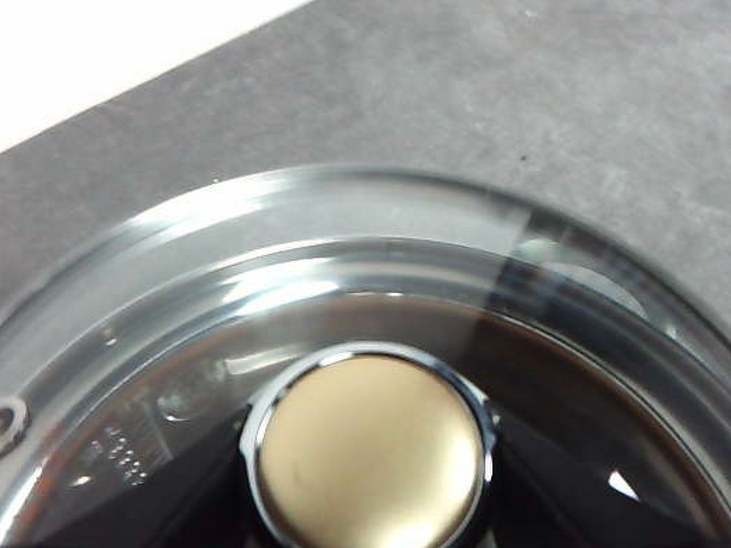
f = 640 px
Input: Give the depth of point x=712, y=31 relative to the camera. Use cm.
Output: Depth: 60.8 centimetres.
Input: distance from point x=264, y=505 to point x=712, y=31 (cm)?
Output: 66.6 centimetres or so.
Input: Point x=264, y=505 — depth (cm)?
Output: Maybe 10.1 centimetres.
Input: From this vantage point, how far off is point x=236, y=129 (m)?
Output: About 0.503 metres from the camera.
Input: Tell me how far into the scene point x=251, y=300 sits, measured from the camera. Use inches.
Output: Close to 7.3 inches.
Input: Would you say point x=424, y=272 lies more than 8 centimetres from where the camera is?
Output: yep
